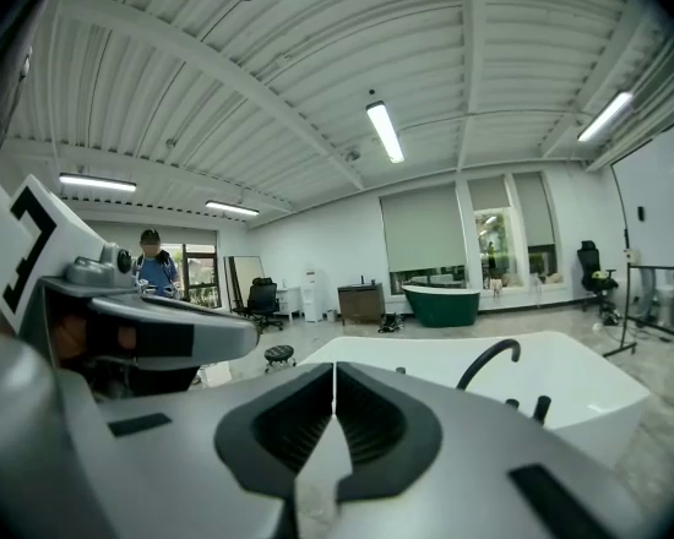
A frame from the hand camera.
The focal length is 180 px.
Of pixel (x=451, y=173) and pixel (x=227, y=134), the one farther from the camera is pixel (x=451, y=173).
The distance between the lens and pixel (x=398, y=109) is one hundred seventy-three centimetres.
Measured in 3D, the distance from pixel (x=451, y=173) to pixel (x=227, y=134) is three hundred seventy-five centimetres.
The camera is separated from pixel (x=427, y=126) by two hundred centimetres.
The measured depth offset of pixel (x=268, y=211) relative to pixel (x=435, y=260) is one hundred thirty-five centimetres.
